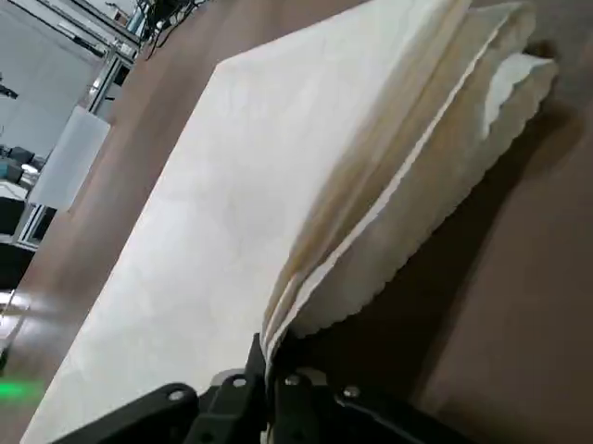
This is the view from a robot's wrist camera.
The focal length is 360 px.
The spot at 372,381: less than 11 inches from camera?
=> Yes.
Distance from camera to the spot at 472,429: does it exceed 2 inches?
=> Yes.
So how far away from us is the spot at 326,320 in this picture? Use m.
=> Approx. 0.152 metres.
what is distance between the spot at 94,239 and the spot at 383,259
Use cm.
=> Approx. 62.5 centimetres.
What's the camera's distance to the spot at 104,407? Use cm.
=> Approx. 26.9 centimetres.
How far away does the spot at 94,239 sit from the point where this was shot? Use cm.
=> Approx. 63.0 centimetres.
